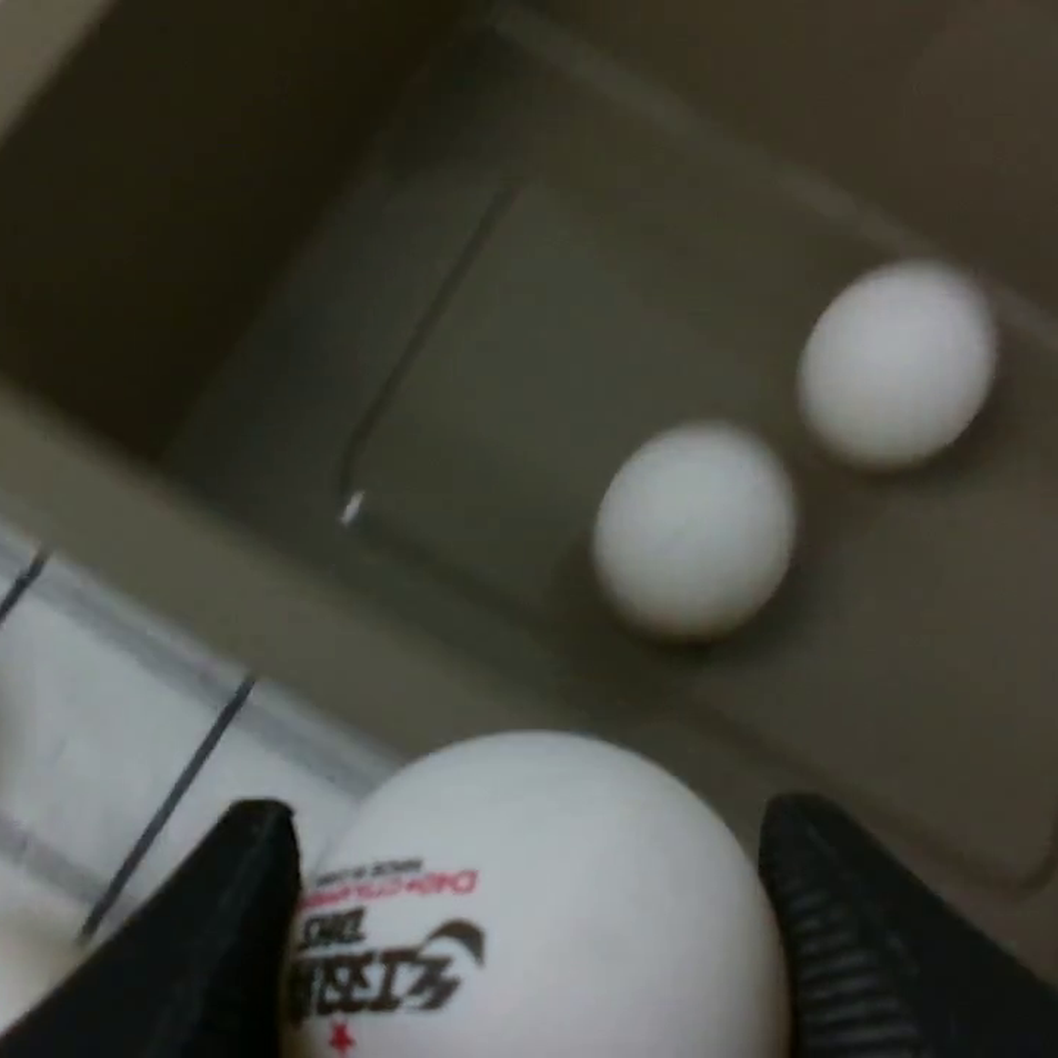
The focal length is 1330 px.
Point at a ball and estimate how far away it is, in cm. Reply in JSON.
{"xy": [534, 920], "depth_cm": 9.0}
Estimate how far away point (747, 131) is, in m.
0.332
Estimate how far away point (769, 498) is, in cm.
25.6
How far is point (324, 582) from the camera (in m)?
0.269
